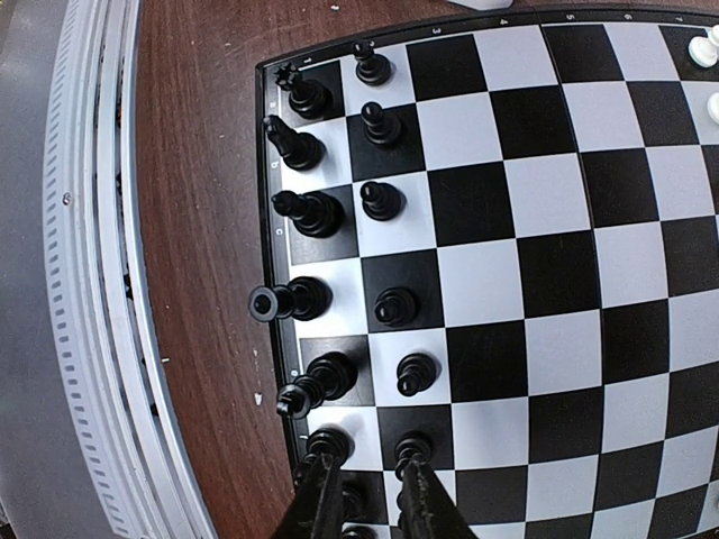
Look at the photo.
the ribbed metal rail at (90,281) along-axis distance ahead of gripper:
13.9 cm.
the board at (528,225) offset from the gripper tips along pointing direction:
7.1 cm.
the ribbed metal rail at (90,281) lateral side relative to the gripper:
Left.
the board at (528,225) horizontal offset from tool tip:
Right by 6.1 cm.
